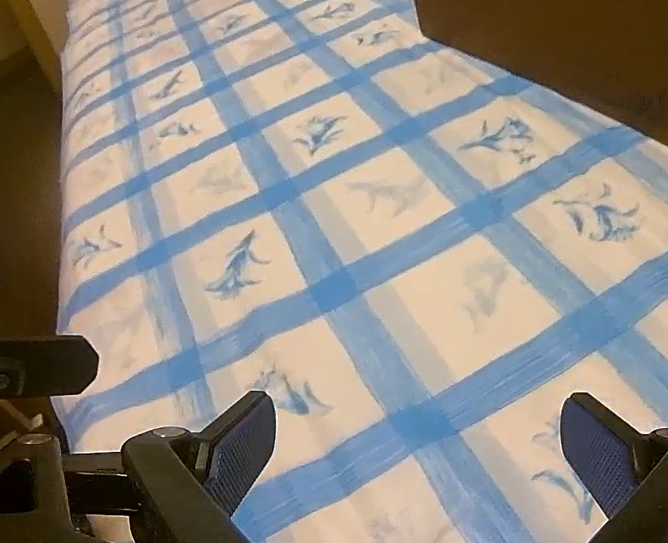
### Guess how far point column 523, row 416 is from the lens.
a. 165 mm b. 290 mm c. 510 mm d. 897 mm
b. 290 mm

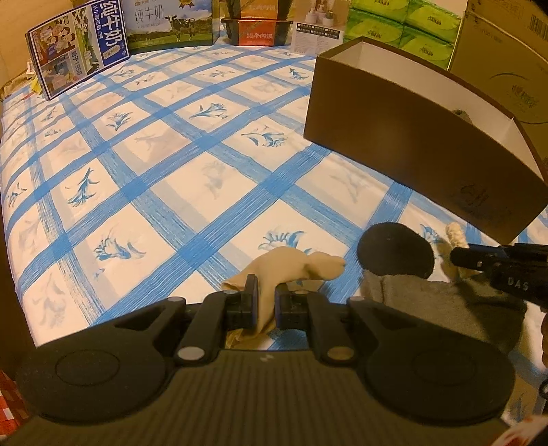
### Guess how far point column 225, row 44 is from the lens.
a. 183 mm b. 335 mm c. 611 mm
c. 611 mm

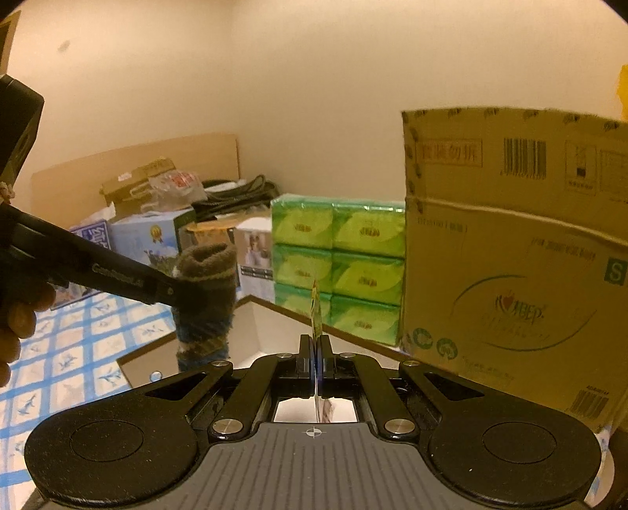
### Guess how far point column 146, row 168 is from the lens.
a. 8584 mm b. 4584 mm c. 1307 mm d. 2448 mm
c. 1307 mm

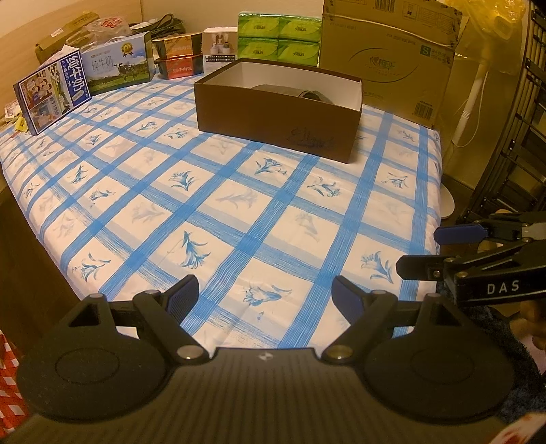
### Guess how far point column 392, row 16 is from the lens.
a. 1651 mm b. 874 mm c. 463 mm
c. 463 mm

